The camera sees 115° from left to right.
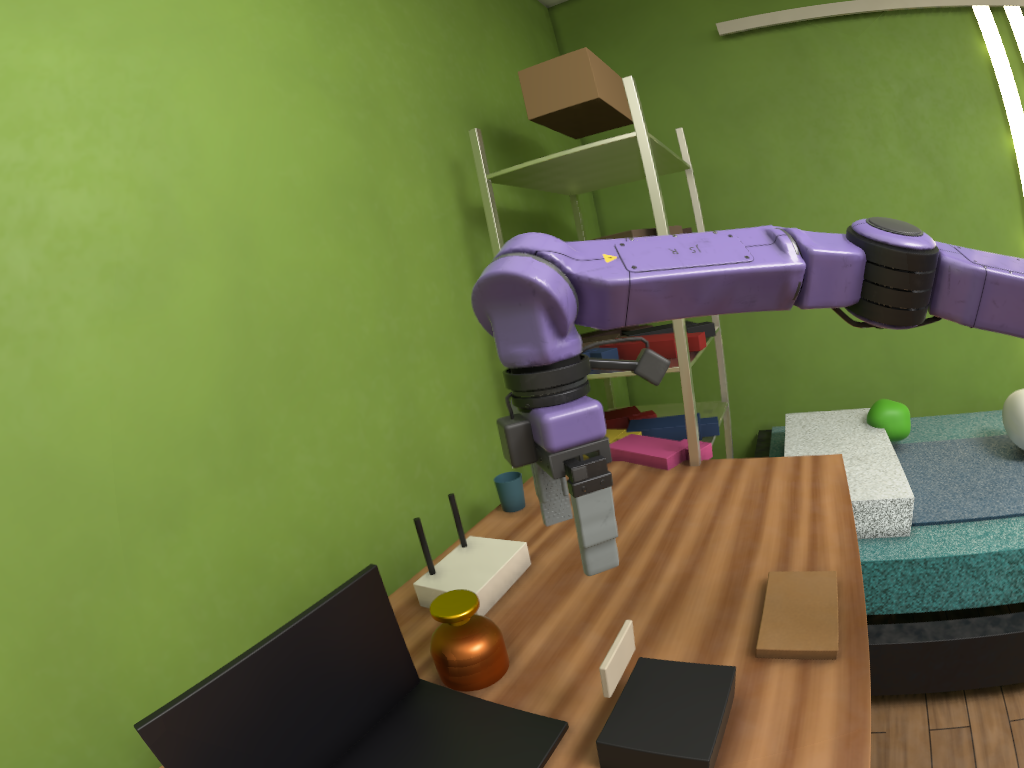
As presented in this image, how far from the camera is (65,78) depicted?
48.4 centimetres

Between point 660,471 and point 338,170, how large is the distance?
1031mm

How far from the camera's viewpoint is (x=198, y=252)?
0.734 meters

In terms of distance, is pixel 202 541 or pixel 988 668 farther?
pixel 988 668

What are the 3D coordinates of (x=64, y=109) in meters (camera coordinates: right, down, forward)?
(-0.695, -0.427, 0.495)

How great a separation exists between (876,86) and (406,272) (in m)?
2.067

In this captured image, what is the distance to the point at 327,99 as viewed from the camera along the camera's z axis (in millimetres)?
977

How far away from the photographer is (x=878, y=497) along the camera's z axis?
3.546 feet

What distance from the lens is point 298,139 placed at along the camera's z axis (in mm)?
915

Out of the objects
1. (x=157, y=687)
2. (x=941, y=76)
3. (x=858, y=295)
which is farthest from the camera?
(x=941, y=76)

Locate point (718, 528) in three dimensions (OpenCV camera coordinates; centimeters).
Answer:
(39.0, 27.3, 88.7)

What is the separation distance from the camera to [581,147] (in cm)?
112.8

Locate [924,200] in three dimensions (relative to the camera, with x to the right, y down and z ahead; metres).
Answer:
(1.722, -0.766, 1.551)

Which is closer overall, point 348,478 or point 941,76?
point 348,478

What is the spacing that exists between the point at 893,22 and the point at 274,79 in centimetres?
237.1

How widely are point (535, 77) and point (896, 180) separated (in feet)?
5.159

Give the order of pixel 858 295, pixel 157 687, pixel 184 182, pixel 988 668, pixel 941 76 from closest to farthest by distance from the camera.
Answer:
pixel 858 295, pixel 157 687, pixel 184 182, pixel 988 668, pixel 941 76

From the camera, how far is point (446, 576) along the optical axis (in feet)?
2.739

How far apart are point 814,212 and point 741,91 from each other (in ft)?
2.020

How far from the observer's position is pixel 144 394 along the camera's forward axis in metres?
0.646

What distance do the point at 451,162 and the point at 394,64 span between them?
0.333 m

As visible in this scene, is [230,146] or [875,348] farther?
[875,348]

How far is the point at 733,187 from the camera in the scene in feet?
6.473
